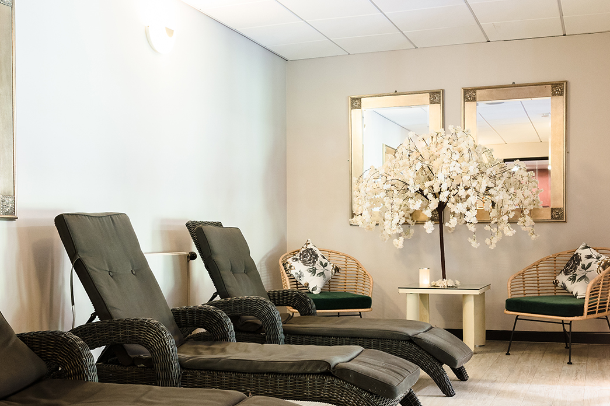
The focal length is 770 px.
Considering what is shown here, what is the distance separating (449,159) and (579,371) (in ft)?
6.39

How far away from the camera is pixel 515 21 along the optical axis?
633 cm

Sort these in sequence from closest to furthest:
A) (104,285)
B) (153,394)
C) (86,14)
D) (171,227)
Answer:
(153,394) < (104,285) < (86,14) < (171,227)

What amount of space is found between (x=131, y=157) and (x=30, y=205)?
103 cm

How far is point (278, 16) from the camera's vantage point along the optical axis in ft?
20.1

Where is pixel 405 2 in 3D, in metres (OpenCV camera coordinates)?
(0.74, -1.48, 5.78)

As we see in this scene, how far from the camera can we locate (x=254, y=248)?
6.88m

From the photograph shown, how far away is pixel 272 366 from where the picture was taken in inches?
134

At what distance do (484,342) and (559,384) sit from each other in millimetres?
1640

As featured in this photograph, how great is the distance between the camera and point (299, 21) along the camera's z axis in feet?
20.6

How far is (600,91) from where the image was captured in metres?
6.71

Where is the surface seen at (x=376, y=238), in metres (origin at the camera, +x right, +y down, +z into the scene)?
(0.67, 0.34, 7.26)

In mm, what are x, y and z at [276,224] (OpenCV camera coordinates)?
(-275, 207, 7346)

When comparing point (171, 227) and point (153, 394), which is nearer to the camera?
point (153, 394)

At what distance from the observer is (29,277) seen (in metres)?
4.06

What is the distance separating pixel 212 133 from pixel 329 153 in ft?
5.59

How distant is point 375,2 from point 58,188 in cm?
278

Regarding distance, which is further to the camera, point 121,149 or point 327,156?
point 327,156

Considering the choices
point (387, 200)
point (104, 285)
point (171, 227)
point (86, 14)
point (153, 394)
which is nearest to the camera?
point (153, 394)

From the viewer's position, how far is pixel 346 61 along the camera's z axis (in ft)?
24.5

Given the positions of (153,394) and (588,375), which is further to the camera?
(588,375)

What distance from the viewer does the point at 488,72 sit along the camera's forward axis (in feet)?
23.0

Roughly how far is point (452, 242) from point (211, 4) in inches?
119
